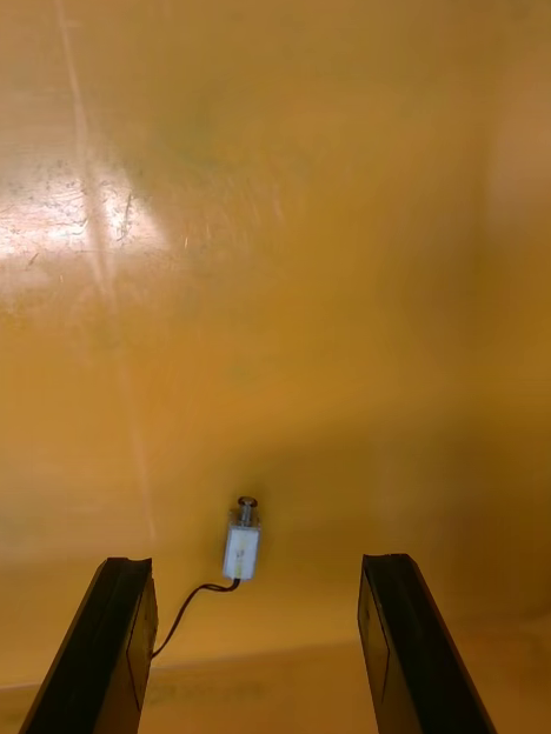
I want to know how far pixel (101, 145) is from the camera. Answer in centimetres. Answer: 12.7 cm
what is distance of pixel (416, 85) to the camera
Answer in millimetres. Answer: 131 mm
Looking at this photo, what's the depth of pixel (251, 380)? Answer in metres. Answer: 0.150 m
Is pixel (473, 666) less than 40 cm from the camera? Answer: Yes
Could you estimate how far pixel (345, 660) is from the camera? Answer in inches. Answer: 7.1 in
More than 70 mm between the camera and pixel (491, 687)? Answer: Yes
